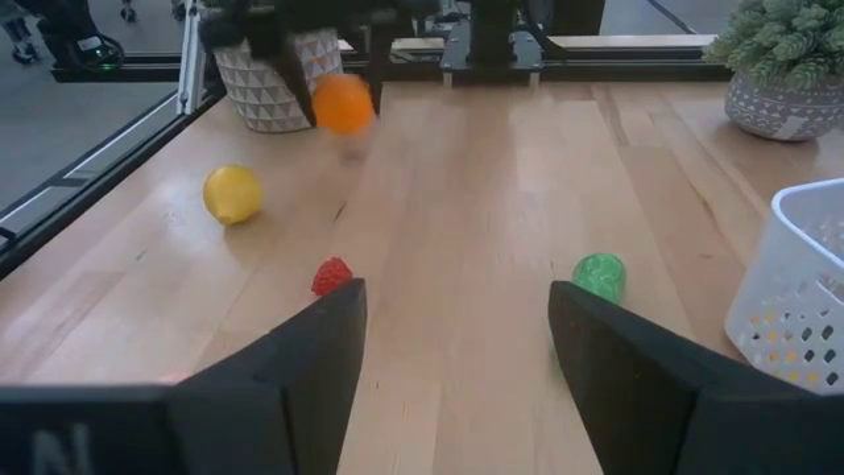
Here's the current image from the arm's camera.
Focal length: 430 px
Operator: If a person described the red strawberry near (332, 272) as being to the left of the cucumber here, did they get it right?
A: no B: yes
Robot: B
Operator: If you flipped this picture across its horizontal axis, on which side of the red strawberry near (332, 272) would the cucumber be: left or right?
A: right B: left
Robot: A
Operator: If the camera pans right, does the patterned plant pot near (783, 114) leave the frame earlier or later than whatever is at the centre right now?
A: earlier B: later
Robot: B
